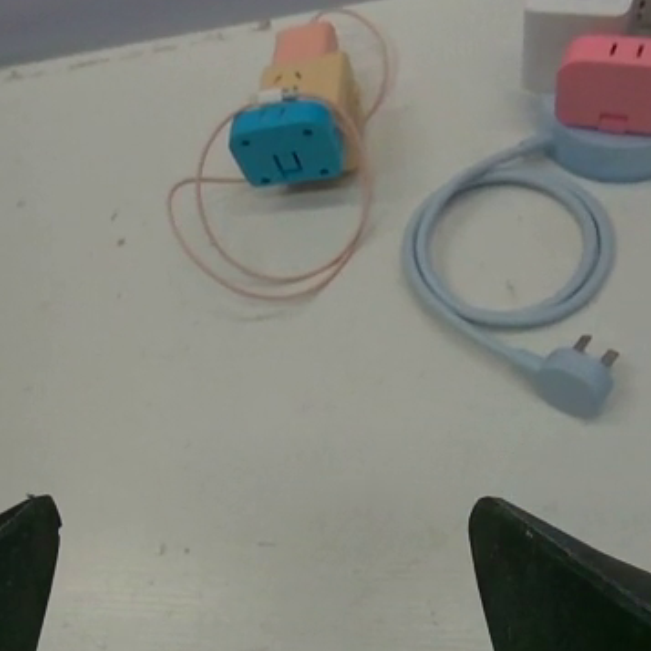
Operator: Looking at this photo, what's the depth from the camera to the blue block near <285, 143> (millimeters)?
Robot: about 432 mm
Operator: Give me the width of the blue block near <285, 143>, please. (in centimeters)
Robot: about 6.8 cm
